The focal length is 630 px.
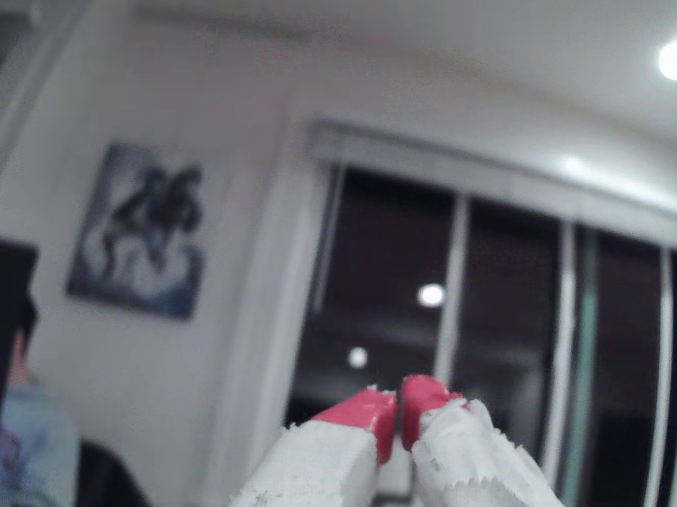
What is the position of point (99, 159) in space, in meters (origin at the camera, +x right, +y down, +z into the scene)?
(-0.716, -0.287, 1.753)

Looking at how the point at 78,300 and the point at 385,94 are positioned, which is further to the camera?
the point at 385,94

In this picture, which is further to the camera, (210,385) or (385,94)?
(385,94)

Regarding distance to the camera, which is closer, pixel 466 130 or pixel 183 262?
pixel 183 262

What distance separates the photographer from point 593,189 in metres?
1.863

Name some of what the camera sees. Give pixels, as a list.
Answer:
- wide window (500, 328)
- round ceiling light (675, 61)

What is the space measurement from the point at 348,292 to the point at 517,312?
509mm

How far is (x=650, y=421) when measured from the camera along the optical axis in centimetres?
173.6

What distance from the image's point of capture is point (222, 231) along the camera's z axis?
1.720 metres

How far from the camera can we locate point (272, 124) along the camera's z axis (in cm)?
184.6

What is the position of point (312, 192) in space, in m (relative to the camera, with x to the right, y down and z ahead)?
(-0.073, -0.173, 1.781)

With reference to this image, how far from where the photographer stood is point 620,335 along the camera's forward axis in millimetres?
1815

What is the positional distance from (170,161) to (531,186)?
1087 millimetres

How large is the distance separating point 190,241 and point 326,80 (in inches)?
26.38

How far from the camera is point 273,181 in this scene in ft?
5.836

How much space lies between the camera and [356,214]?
5.993 ft

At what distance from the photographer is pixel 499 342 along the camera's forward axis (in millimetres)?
1761

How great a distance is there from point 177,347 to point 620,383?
1.332m
